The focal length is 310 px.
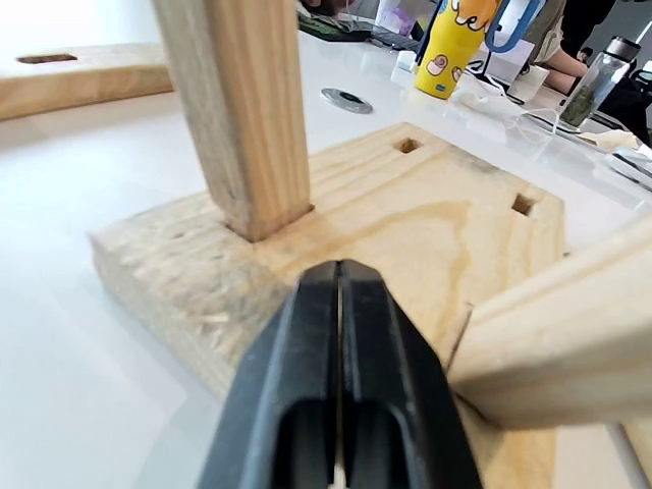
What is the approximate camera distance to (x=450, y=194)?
163 mm

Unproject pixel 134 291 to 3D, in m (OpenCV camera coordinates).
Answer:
(-0.058, 0.010, 0.092)

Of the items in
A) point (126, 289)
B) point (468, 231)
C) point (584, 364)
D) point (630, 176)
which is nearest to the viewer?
point (584, 364)

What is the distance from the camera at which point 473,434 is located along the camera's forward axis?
3.11 inches

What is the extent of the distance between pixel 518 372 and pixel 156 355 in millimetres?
100

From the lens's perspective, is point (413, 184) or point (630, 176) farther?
point (630, 176)

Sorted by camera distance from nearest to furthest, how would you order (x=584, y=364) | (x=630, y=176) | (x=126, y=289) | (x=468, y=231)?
(x=584, y=364), (x=126, y=289), (x=468, y=231), (x=630, y=176)

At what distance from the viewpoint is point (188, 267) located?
0.09m

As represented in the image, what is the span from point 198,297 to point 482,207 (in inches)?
5.67

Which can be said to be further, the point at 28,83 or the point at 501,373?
the point at 28,83

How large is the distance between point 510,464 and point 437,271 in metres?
0.06

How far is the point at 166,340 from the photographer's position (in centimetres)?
9.5

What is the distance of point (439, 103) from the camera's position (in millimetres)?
439

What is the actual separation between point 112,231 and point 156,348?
0.04 m

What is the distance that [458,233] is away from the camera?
14.0cm

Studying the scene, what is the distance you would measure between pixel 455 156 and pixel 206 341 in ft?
0.62

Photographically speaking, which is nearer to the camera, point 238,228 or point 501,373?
point 501,373

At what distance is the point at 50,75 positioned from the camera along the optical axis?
0.522 feet

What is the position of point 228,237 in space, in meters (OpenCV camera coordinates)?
(-0.035, -0.008, 0.105)

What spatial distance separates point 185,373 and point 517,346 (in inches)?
3.59

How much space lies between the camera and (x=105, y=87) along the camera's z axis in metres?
0.18

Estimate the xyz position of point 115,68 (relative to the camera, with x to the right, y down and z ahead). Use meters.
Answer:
(-0.128, -0.114, 0.183)

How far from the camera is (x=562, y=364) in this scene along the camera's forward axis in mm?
64
